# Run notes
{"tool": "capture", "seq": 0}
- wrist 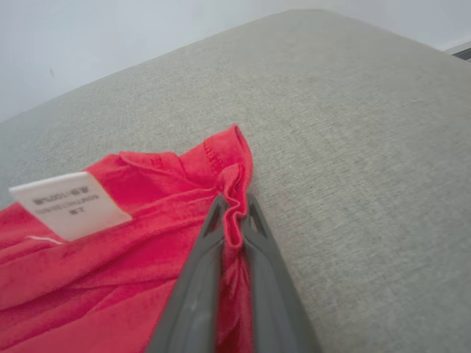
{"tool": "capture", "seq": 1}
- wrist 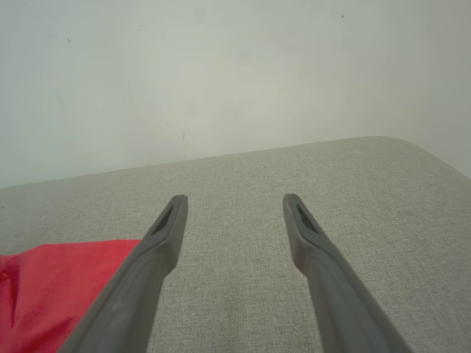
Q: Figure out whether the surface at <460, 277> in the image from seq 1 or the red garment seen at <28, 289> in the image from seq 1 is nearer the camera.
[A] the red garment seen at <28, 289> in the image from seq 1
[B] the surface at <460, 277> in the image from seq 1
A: B
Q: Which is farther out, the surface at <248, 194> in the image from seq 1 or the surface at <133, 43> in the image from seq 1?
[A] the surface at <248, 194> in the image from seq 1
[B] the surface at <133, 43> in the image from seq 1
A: B
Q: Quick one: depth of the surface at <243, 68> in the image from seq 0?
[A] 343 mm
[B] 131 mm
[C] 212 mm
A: C
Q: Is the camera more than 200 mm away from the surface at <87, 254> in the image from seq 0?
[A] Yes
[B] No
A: B
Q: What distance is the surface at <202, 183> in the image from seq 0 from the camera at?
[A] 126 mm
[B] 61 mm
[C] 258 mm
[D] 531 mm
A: A
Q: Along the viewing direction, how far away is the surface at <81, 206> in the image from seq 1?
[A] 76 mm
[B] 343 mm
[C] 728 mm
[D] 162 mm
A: B
